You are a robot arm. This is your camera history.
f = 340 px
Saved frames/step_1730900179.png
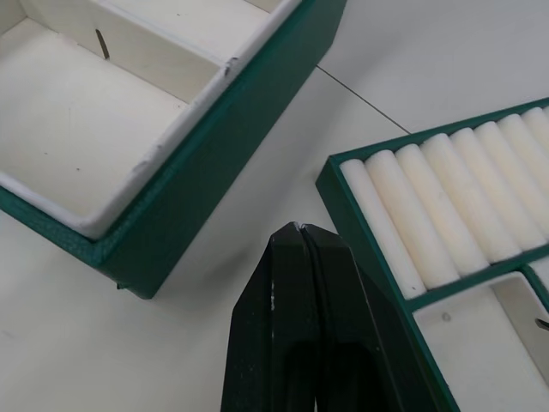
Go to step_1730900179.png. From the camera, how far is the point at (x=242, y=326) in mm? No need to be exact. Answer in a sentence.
I'd say 62 mm.
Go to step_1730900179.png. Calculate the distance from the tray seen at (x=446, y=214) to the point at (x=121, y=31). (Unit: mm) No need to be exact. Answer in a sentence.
They're about 156 mm apart.
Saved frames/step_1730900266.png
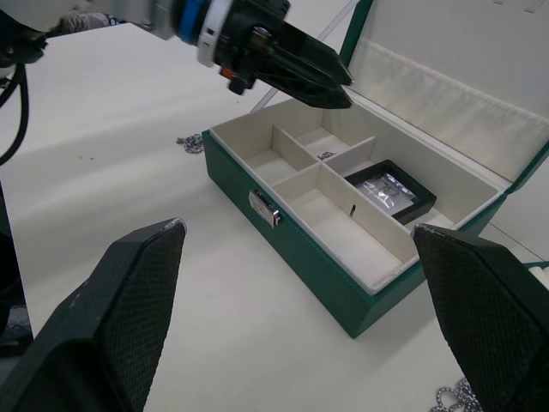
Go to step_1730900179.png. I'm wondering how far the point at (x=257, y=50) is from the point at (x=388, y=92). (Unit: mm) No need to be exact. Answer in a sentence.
I get 104 mm.
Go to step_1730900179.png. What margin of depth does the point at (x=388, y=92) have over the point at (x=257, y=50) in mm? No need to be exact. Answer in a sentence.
The point at (x=388, y=92) sits 76 mm further back.
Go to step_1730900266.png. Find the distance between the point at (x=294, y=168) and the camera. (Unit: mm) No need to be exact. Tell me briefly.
About 374 mm.
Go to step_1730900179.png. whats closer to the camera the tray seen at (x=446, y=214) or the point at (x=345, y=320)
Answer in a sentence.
The point at (x=345, y=320) is nearer the lens.
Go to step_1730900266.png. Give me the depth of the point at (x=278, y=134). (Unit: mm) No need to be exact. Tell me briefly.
372 mm, roughly.
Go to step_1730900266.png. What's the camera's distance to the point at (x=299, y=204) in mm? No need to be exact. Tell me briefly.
Somewhere near 335 mm.
